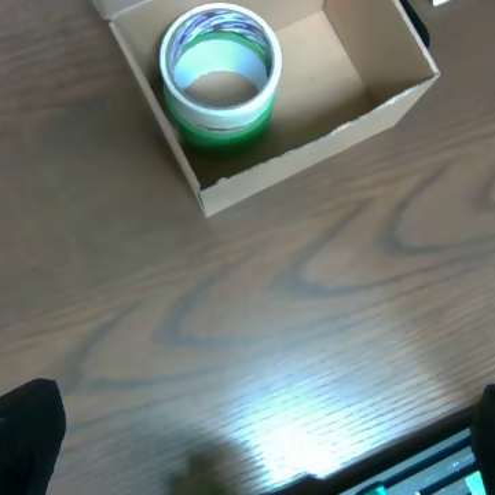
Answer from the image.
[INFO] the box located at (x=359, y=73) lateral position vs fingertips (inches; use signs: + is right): +3
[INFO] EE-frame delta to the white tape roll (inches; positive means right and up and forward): -1, +3, +13
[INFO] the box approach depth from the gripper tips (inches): 15
